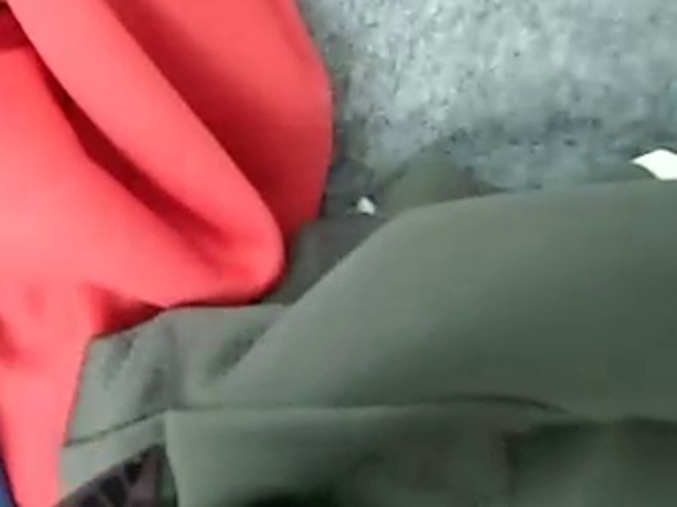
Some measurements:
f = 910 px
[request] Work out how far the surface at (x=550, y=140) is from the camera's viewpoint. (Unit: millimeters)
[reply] 169 mm
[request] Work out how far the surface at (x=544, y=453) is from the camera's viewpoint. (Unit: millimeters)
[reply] 145 mm
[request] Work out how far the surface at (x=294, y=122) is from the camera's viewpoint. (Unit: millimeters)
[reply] 149 mm
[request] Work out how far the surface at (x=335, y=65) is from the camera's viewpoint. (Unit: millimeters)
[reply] 173 mm
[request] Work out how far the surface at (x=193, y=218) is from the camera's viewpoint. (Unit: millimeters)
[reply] 123 mm
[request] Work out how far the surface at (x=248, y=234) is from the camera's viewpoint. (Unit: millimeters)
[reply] 124 mm
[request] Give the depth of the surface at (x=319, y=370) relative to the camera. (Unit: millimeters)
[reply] 122 mm
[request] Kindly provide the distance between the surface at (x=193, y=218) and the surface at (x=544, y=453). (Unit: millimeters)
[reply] 67 mm
